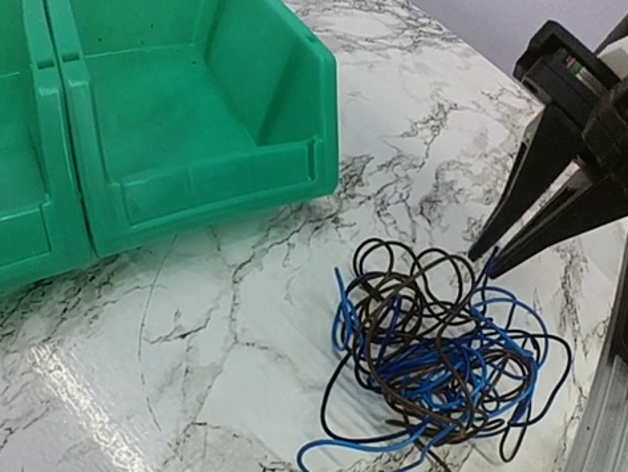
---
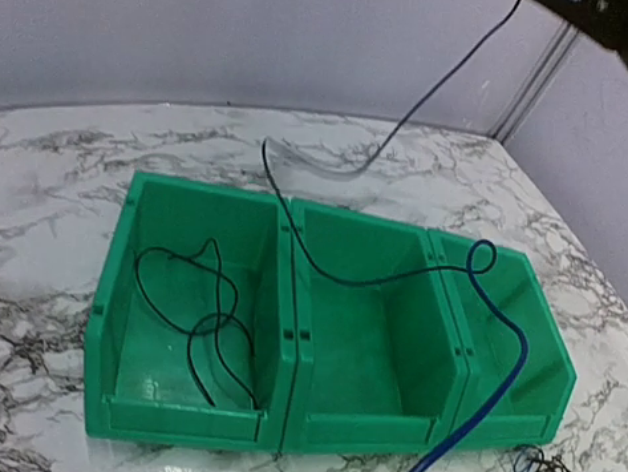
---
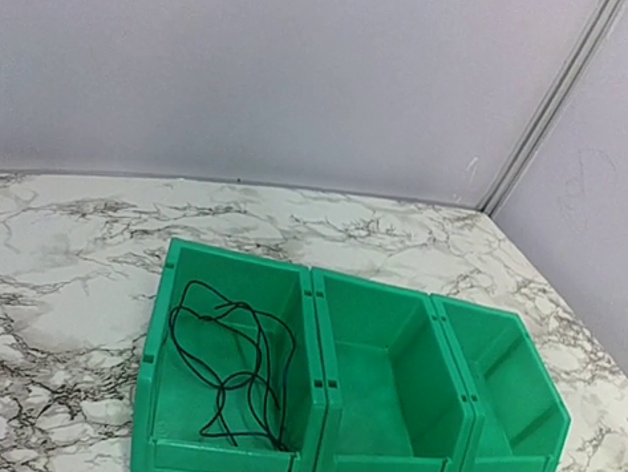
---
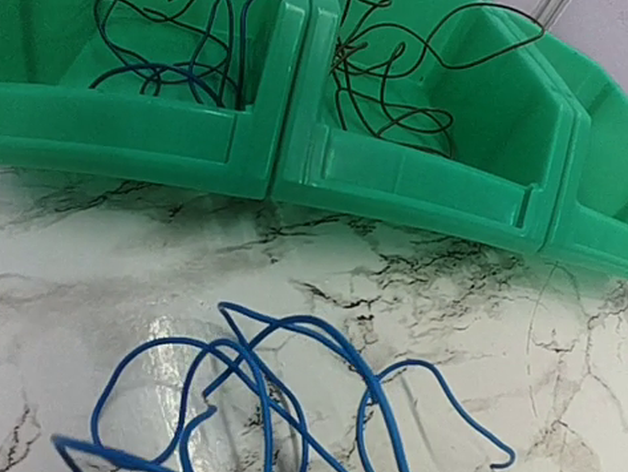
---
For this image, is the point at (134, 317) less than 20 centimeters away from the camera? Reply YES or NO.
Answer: YES.
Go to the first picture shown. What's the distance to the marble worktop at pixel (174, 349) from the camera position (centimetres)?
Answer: It's roughly 17.8 centimeters from the lens.
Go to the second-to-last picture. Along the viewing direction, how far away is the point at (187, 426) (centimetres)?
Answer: 30.5 centimeters.
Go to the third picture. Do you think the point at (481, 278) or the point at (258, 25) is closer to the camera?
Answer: The point at (258, 25).
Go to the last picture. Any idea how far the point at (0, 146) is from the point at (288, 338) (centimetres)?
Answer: roughly 12.2 centimeters
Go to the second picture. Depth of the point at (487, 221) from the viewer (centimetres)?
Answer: Looks like 57.7 centimeters.
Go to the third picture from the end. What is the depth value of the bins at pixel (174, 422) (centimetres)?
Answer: Maybe 23.7 centimeters.
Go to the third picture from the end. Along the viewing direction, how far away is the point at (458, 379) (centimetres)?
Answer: I'd estimate 28.0 centimeters.
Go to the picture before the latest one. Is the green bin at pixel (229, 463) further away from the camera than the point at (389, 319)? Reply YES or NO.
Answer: NO.
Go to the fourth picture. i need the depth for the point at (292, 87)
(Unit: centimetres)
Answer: The point at (292, 87) sits about 14.4 centimeters away.
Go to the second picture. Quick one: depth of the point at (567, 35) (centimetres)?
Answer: 67.1 centimeters, roughly.
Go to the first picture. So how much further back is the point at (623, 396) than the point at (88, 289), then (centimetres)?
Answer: Around 7.0 centimeters deeper.
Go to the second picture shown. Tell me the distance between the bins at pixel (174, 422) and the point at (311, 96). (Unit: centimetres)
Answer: The distance is about 50.6 centimeters.
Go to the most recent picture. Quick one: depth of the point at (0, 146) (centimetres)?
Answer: I'd say 12.6 centimeters.
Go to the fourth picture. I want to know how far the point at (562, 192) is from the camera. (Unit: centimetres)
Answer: Around 17.4 centimeters.
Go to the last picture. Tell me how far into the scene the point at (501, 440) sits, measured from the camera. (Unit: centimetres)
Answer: Depth: 14.8 centimeters.
